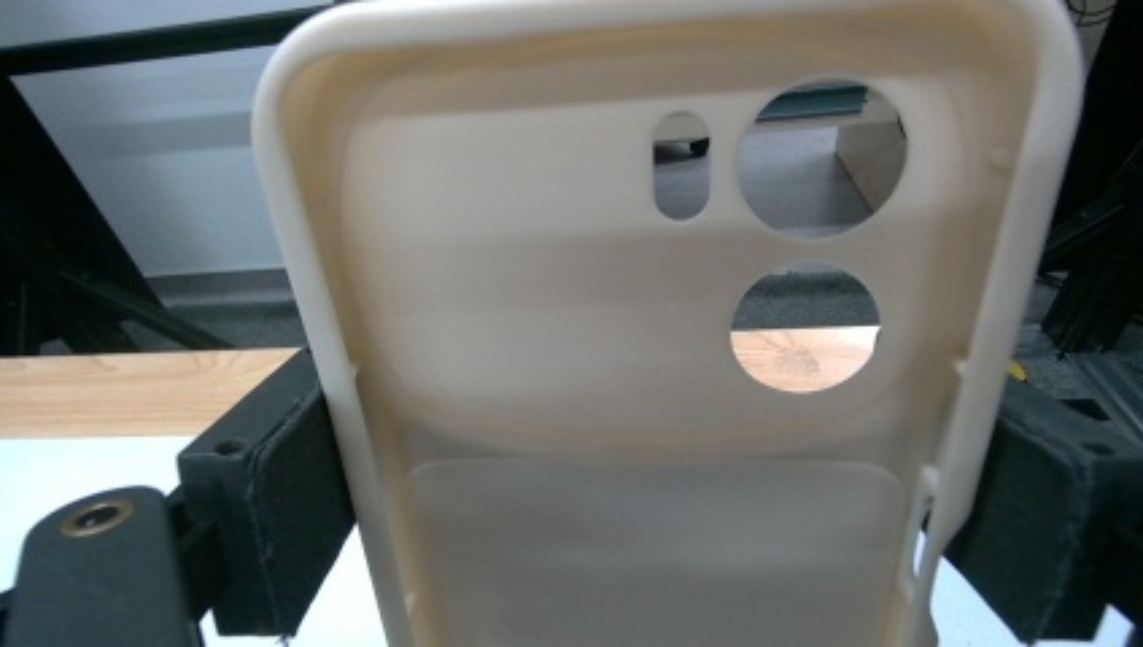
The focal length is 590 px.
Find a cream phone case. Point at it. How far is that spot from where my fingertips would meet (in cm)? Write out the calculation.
Where the fingertips would meet: pixel (616, 356), depth ≈ 11.2 cm
Cream phone case: pixel (648, 335), depth ≈ 7.3 cm
Ahead = object depth - fingertip depth = 7.3 - 11.2 = -3.9 cm
Right of the fingertips ≈ 0.1 cm
Down from the fingertips ≈ -0.5 cm
Straight-line distance = √(ahead² + right² + down²) = √((-3.9)² + 0.1² + (-0.5)²) = 3.9 cm
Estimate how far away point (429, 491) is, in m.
0.083
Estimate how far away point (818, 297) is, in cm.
137.2
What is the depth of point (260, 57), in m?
1.223
